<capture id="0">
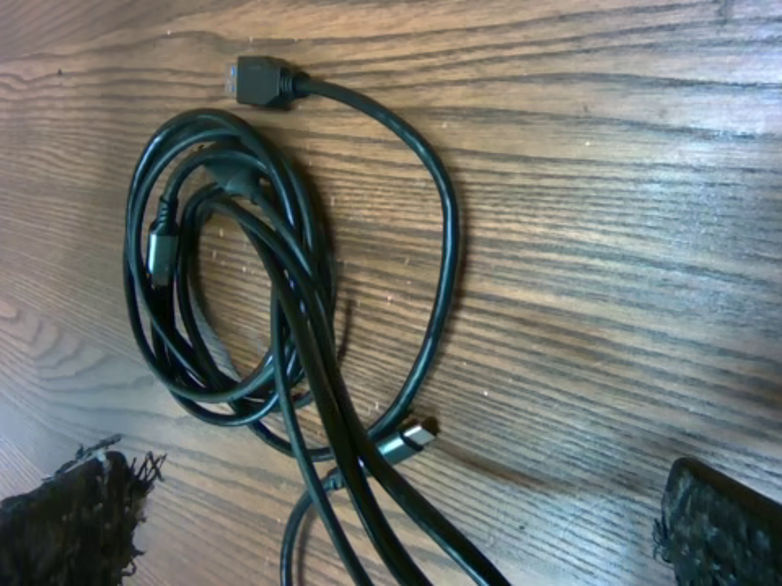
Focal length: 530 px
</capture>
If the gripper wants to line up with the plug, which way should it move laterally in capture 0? Left
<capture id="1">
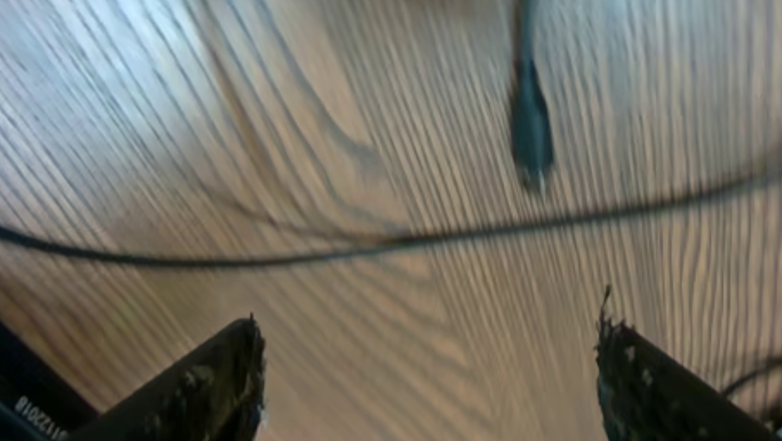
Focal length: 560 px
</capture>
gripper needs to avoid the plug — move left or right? Left
